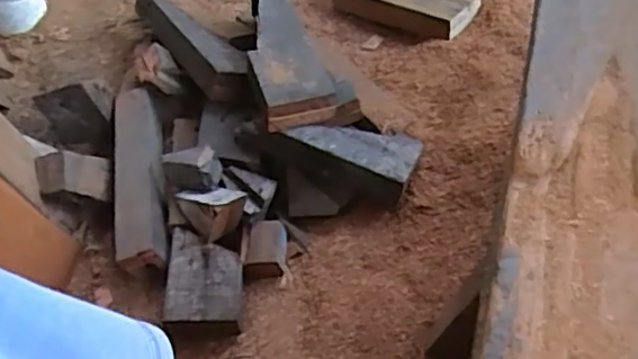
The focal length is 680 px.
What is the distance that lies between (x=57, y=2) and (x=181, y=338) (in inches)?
42.74

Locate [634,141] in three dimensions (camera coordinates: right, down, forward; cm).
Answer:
(36.4, -4.5, 78.5)

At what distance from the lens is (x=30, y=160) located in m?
1.40

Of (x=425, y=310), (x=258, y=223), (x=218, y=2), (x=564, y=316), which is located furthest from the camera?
(x=218, y=2)

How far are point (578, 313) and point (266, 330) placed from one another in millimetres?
810

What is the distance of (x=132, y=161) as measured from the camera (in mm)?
1482

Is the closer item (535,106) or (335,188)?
(535,106)

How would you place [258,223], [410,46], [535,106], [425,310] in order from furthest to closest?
[410,46] > [258,223] > [425,310] > [535,106]

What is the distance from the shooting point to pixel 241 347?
1381 mm

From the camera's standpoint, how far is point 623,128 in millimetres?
792

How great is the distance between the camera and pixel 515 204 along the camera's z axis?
0.77 metres

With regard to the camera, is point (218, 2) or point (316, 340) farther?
point (218, 2)

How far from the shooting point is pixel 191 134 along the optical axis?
5.218 feet

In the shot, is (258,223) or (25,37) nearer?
(258,223)

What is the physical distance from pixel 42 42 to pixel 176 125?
517 mm

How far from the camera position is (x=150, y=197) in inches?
57.00

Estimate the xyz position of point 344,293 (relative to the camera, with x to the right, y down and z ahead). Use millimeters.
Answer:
(53, 232, 1409)

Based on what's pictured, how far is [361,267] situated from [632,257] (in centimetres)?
75.5

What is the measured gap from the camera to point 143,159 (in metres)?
1.48

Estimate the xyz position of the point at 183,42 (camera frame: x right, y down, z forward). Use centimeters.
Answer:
(-31.6, -32.2, 159.5)

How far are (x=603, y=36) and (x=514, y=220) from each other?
0.900 ft

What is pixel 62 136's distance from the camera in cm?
160.8

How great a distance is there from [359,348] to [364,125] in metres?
0.50
